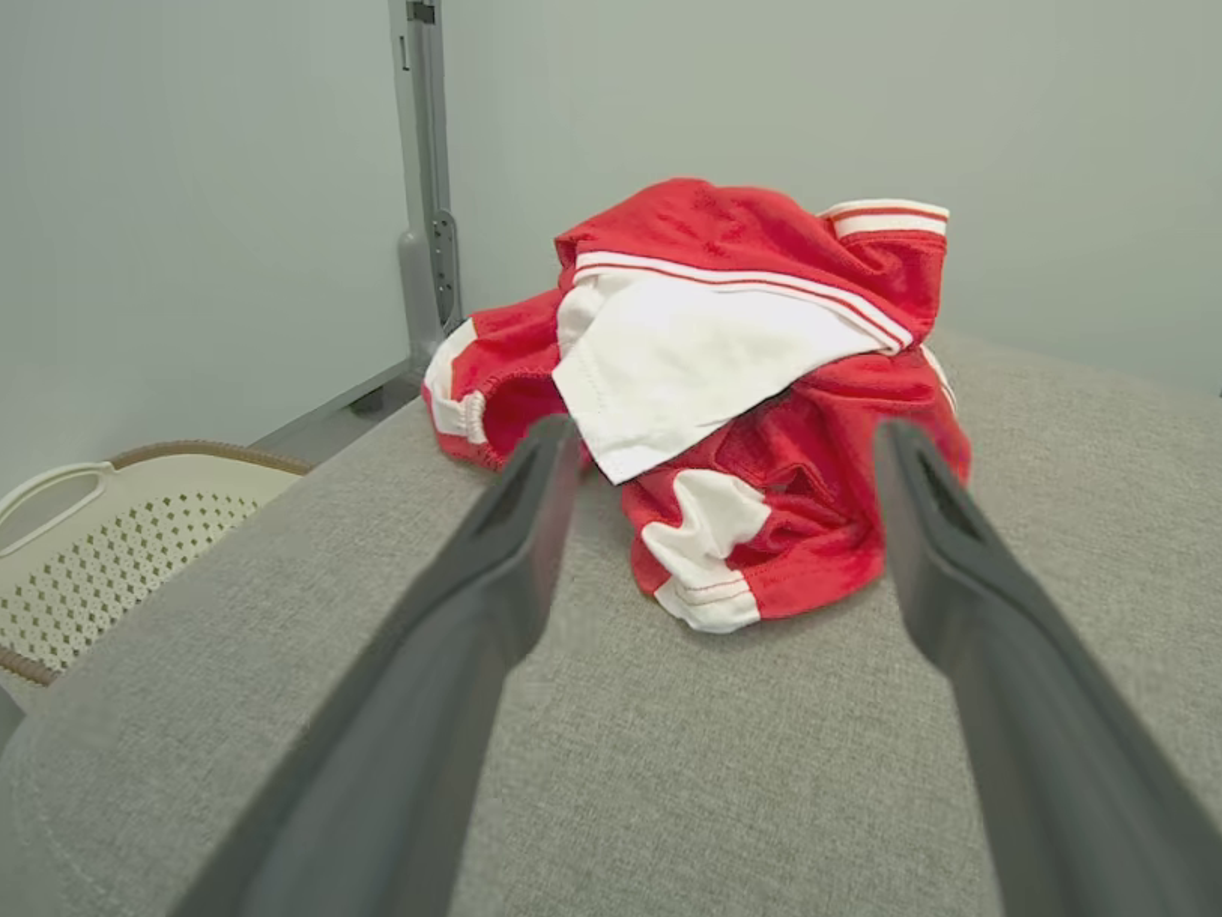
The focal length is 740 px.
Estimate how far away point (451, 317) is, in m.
1.051
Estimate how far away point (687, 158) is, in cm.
83.5
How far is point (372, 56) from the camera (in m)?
0.770
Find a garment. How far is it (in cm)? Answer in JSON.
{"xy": [717, 340], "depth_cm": 28.5}
